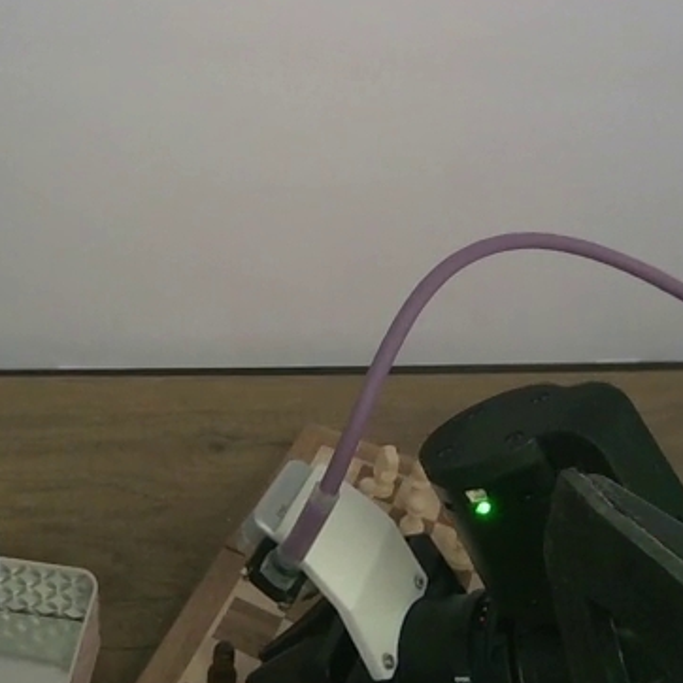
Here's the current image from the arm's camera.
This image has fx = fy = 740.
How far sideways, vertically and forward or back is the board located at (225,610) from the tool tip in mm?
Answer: 25 millimeters to the left, 293 millimeters down and 226 millimeters forward
